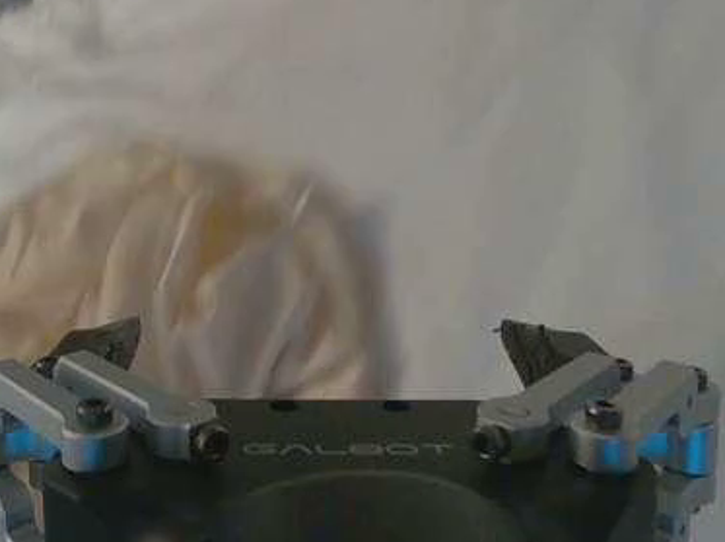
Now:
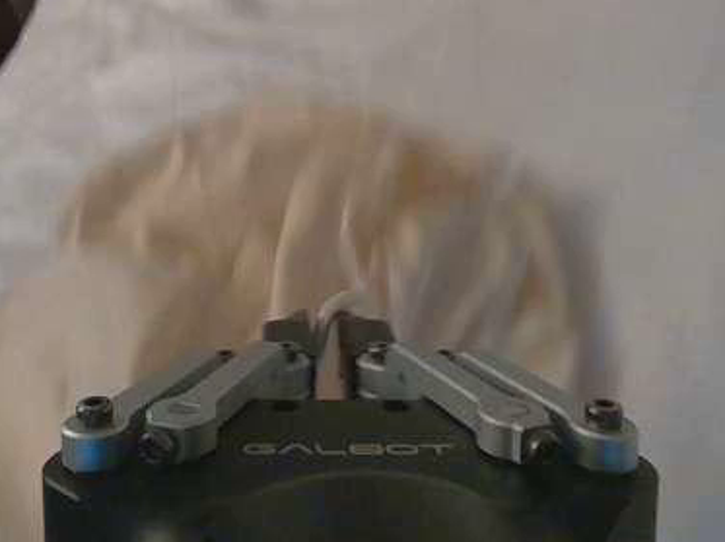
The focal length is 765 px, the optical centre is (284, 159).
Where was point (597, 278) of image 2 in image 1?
[385, 284]
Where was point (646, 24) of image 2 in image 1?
[415, 29]
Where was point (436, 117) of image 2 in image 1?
[256, 142]
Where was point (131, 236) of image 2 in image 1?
out of view
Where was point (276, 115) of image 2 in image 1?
[103, 174]
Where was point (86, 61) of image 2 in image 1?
out of view
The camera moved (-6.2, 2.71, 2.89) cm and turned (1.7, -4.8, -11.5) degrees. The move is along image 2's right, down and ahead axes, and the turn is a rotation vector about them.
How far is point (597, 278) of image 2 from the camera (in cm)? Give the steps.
Same point in image 1: (385, 284)
Lens distortion: small
Corrected for the turn = (385, 284) rotated by (-1.7, 4.8, 11.5) degrees = (421, 334)
Disparity in x = 421 − 597 = -176 px
Pixels from centre = 421 − 284 = 137 px
Depth = (focal length × move right − pixels from centre × move ahead) ÷ disparity = (765 × (-6.2) − 137 × 2.89) ÷ (-176) = (-4743 − 395.93) ÷ (-176) = -5138.93 ÷ (-176) = 29.2 cm
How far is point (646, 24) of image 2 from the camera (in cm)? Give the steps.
Same point in image 1: (415, 29)
Lens distortion: small
Corrected for the turn = (415, 29) rotated by (-1.7, 4.8, 11.5) degrees = (503, 85)
Disparity in x = 503 − 646 = -143 px
Pixels from centre = 503 − 284 = 219 px
Depth = (focal length × move right − pixels from centre × move ahead) ÷ disparity = (765 × (-6.2) − 219 × 2.89) ÷ (-143) = (-4743 − 632.91) ÷ (-143) = -5375.91 ÷ (-143) = 37.6 cm
